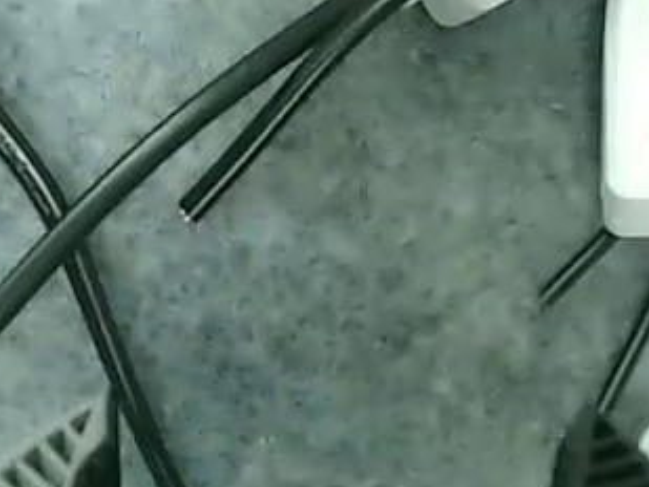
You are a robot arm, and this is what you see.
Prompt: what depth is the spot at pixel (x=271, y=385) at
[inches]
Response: 5.4 inches

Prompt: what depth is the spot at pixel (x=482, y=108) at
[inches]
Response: 5.7 inches

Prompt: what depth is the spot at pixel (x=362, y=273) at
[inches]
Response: 5.5 inches

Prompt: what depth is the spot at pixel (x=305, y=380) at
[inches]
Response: 5.4 inches

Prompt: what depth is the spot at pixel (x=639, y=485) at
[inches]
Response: 3.8 inches

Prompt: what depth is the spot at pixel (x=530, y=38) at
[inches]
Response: 5.8 inches

